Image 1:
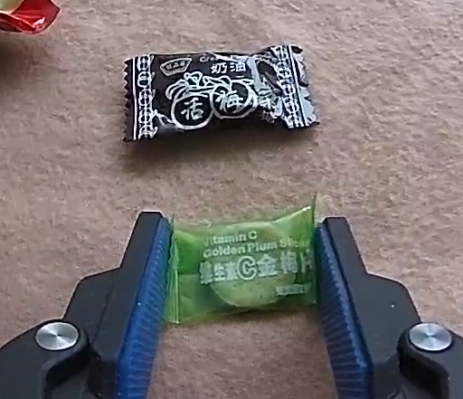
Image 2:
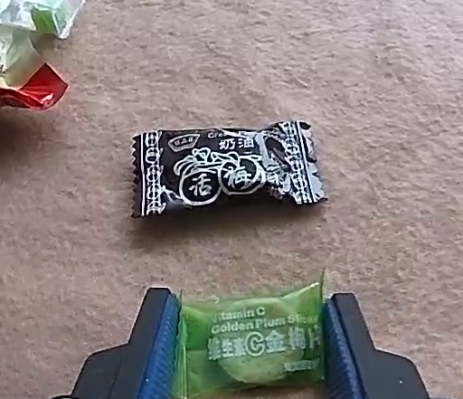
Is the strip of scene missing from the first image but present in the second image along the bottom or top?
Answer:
top
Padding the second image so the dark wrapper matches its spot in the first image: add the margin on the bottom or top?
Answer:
bottom
